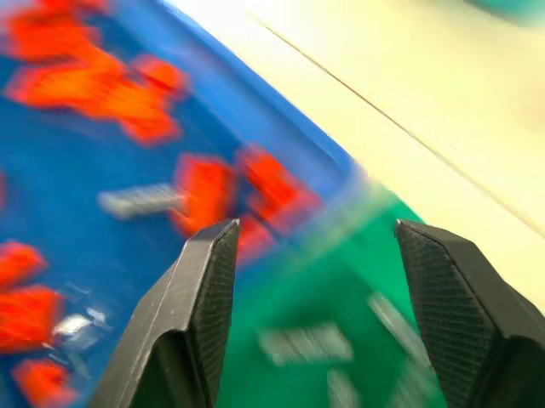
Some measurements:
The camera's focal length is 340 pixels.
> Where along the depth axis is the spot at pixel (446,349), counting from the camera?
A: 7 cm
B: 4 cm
A
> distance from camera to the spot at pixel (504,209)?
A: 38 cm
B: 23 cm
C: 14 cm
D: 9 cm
B
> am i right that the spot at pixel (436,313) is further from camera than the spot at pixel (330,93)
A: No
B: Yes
A
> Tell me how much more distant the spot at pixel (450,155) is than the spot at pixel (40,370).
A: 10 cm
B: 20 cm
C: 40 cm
A
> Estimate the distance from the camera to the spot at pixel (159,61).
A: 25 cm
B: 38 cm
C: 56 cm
A
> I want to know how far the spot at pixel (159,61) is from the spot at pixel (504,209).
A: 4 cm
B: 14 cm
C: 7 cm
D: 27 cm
D
